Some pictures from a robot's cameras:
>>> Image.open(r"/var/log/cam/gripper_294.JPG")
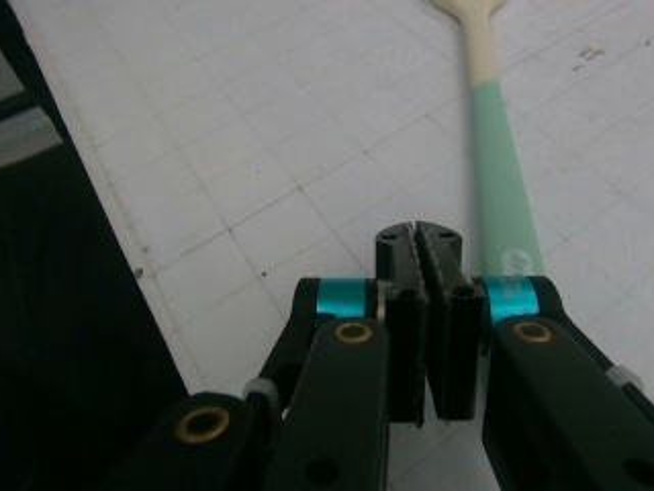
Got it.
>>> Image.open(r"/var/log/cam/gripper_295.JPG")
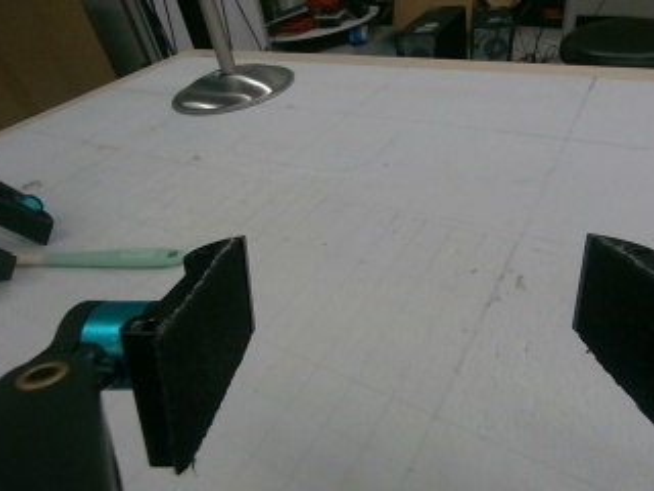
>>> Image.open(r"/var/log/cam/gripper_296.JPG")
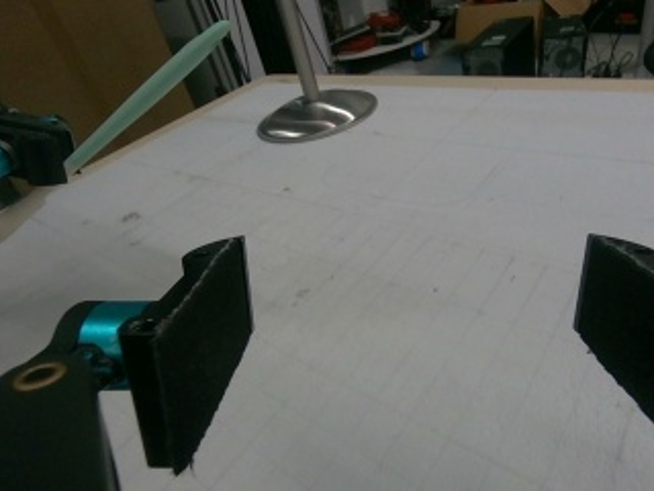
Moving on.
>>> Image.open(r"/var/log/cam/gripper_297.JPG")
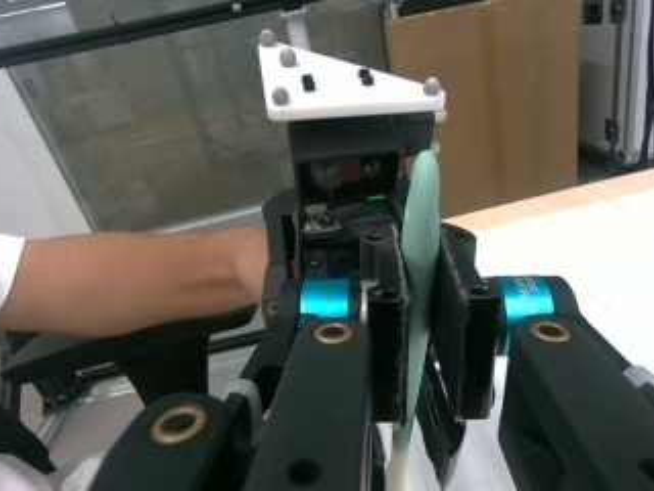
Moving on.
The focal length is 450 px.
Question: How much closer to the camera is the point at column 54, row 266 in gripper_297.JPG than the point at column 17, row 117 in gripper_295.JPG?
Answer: 136.8 cm

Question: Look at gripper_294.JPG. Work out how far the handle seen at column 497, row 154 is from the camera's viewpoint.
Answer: 13.0 cm

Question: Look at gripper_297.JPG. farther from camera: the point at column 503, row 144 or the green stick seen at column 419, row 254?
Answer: The point at column 503, row 144

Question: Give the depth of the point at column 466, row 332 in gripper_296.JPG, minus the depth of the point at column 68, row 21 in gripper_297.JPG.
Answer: -162.8 cm

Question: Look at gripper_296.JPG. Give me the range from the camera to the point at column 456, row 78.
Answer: 53.3 cm

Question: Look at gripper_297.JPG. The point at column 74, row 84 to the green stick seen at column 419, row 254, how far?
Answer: 232.5 cm

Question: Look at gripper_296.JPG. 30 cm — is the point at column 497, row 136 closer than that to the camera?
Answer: No

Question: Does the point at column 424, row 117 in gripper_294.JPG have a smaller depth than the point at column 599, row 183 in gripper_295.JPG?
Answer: Yes

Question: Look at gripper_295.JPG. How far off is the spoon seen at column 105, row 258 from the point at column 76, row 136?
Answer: 27.8 cm

